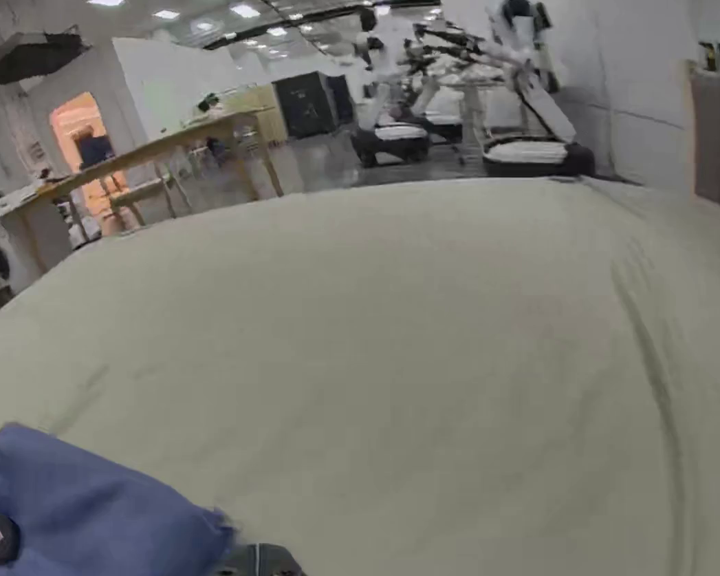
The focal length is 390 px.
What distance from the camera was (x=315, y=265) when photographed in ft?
1.892

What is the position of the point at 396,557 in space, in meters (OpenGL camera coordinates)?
(0.029, -0.147, -0.184)

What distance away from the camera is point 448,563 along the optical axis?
0.179m

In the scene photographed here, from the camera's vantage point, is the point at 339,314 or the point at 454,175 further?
the point at 454,175

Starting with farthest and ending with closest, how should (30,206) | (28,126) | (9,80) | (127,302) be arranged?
(28,126)
(9,80)
(30,206)
(127,302)

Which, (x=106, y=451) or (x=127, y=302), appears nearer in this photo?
(x=106, y=451)

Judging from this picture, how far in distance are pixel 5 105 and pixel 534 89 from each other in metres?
8.127

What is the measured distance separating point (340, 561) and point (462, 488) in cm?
9.1

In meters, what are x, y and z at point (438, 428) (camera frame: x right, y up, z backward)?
(0.061, -0.099, -0.274)

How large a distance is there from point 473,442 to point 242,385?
21.0 centimetres

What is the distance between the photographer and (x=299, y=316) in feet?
1.461

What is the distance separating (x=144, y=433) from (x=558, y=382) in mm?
365

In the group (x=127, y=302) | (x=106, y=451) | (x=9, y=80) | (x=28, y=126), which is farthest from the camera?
(x=28, y=126)

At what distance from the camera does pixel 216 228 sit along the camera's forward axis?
0.896 metres

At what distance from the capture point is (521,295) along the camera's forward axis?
43.7 centimetres

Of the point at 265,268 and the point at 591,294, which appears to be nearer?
the point at 591,294

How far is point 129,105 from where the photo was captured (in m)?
5.662

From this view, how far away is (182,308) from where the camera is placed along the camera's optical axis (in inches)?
20.25

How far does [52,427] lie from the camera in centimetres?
30.3

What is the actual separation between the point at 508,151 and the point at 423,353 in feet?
7.350

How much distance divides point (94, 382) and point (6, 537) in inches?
9.93

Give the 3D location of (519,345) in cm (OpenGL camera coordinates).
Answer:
(15.2, -4.6, -35.5)

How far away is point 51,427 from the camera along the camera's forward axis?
0.303m
